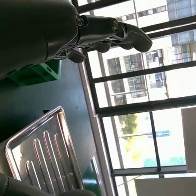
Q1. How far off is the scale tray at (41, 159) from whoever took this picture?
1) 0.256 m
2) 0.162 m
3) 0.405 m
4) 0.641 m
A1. 3

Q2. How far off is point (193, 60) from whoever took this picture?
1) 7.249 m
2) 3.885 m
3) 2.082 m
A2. 3

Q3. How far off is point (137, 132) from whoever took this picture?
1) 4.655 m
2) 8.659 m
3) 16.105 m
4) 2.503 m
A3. 4

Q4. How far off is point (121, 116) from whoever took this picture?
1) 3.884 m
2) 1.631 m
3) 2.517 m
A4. 3

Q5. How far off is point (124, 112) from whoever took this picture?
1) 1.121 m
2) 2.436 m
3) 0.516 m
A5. 2

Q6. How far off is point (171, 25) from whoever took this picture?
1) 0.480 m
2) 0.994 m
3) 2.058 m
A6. 3

